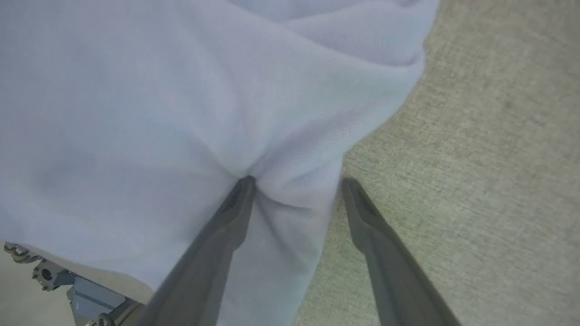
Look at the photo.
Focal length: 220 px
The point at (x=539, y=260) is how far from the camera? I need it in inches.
~3.6 in.
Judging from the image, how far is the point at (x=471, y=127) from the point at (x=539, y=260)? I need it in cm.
~6.9 cm.
